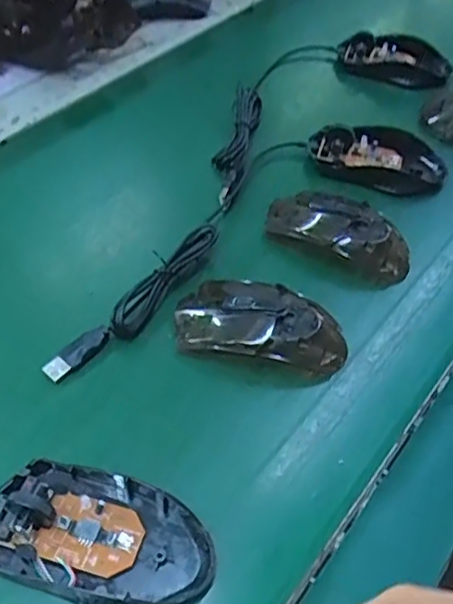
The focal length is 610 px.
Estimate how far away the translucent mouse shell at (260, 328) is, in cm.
38.7
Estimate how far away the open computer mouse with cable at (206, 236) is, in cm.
45.9
